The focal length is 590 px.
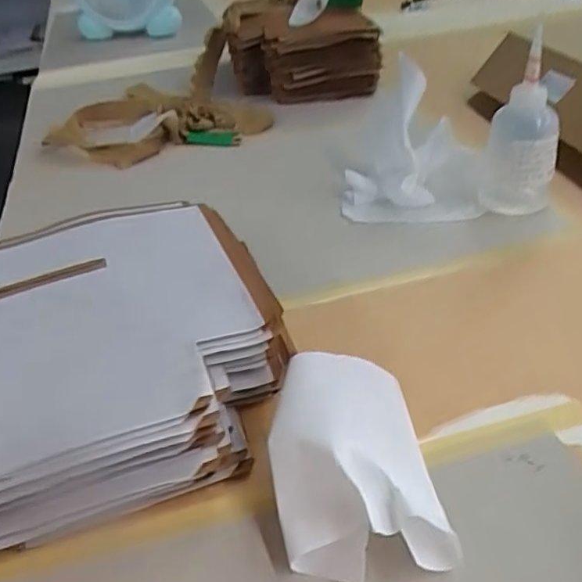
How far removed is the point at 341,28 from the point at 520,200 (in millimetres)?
430

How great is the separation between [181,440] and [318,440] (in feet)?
0.240

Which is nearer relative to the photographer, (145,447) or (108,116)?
(145,447)

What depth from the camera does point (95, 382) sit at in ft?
1.626

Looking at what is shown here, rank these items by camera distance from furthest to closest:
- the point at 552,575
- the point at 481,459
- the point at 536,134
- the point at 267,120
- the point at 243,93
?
1. the point at 243,93
2. the point at 267,120
3. the point at 536,134
4. the point at 481,459
5. the point at 552,575

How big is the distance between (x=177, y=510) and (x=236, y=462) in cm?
4.3

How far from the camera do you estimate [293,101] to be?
874mm

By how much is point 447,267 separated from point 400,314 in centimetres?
6.0

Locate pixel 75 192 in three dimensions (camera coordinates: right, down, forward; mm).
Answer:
(-298, -136, 812)

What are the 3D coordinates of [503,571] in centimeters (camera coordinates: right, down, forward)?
(10.8, 14.3, 31.0)

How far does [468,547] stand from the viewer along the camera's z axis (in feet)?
1.036

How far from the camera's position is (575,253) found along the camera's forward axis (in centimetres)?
51.5

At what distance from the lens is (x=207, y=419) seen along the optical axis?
32.1cm

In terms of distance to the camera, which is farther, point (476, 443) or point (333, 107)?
point (333, 107)

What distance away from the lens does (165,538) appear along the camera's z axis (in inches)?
12.81

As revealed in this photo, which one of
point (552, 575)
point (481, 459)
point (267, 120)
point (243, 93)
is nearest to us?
point (552, 575)

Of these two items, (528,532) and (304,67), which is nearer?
(528,532)

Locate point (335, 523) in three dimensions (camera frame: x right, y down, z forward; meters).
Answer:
(0.023, 0.117, 0.303)

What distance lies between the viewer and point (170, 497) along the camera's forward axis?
34.2 centimetres

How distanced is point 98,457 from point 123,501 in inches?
1.24

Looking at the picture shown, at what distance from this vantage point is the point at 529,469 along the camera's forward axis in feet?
1.147

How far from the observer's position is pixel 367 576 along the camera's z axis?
0.301 meters

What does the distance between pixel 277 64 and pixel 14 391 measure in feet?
1.899
